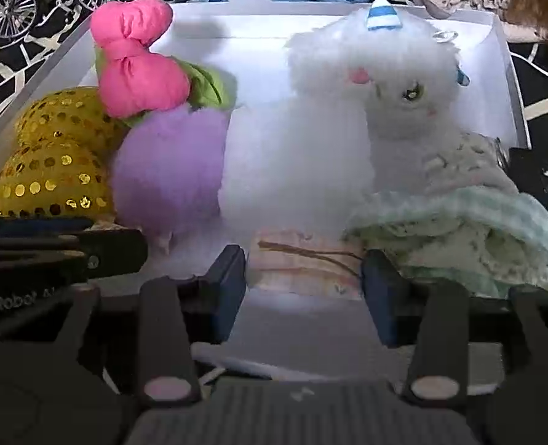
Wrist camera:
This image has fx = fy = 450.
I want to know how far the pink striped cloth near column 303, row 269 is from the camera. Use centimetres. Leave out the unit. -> 16.8
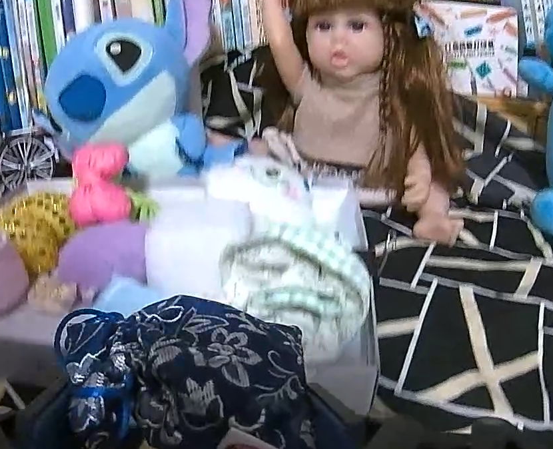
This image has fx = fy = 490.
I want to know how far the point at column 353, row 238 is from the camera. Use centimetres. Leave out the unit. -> 33.1
